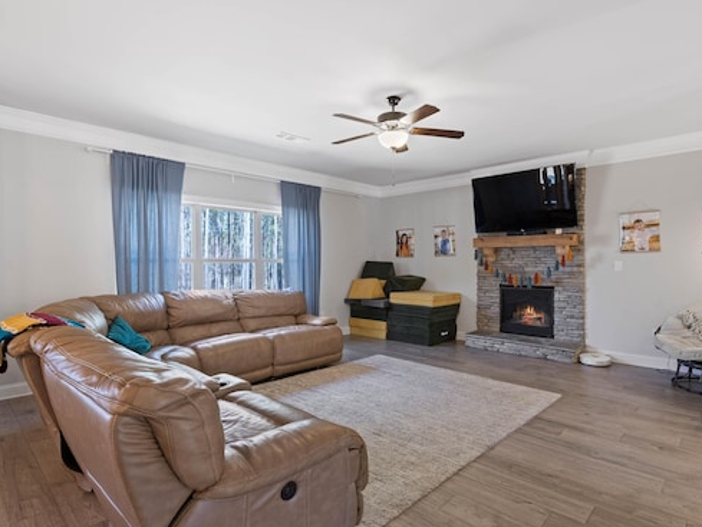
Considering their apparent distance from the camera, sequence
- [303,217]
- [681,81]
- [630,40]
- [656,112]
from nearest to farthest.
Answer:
[630,40], [681,81], [656,112], [303,217]

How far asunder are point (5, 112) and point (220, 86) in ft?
7.09

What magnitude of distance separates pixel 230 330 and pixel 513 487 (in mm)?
3273

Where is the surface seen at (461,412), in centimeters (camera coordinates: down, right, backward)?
(124, 93, -325)

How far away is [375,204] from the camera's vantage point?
24.6 feet

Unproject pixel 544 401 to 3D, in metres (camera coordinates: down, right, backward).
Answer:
(1.24, 1.74, -3.45)

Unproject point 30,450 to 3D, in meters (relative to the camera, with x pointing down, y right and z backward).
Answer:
(1.26, -2.15, -2.81)

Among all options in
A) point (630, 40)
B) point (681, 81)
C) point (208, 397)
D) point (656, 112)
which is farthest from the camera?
point (656, 112)

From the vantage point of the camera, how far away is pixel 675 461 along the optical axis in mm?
2366

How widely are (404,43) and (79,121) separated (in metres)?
3.44

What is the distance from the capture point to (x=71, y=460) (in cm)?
213

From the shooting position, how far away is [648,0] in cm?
205

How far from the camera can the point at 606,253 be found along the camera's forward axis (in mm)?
4865

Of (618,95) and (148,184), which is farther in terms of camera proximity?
(148,184)

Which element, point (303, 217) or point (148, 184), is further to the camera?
point (303, 217)

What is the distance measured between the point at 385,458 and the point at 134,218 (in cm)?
372

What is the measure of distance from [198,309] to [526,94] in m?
3.79

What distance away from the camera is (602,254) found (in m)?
4.90

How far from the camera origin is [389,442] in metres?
2.76

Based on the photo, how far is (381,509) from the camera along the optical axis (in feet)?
6.62

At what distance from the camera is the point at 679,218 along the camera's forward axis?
14.1 ft

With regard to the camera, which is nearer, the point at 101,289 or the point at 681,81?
the point at 681,81

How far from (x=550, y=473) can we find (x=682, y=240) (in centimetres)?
358
